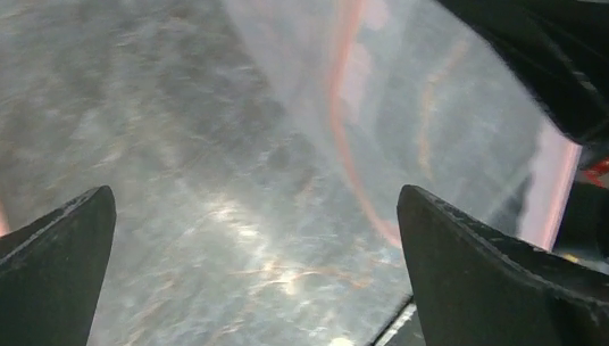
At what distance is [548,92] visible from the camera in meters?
0.18

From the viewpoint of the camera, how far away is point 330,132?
352 mm

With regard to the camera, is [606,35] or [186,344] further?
[186,344]

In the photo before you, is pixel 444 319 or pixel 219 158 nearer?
pixel 444 319

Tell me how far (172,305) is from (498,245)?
0.809 feet

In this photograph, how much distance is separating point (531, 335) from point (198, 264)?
0.832 ft

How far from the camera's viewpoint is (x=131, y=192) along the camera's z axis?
28.9 cm

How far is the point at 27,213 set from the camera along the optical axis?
262 mm

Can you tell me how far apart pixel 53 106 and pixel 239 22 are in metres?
0.13

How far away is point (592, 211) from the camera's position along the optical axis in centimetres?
40.0

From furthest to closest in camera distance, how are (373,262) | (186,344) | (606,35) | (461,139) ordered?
(461,139)
(373,262)
(186,344)
(606,35)

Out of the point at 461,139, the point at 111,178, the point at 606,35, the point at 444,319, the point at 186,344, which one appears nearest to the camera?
the point at 444,319

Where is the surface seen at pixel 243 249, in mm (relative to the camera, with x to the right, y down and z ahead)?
(-41, 50, 326)

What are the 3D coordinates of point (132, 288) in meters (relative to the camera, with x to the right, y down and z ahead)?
(-0.104, 0.069, 0.292)

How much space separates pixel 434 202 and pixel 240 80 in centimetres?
21.4

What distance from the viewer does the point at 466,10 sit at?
188 mm

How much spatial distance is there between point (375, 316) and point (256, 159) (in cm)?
15.3

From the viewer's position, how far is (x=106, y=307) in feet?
0.94

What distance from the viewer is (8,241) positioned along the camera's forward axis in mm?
95

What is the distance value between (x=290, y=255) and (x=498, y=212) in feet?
0.65

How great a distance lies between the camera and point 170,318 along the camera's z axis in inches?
12.01

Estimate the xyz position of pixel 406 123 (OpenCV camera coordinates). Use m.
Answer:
(0.077, -0.039, 0.385)

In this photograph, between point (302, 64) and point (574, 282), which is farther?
point (302, 64)
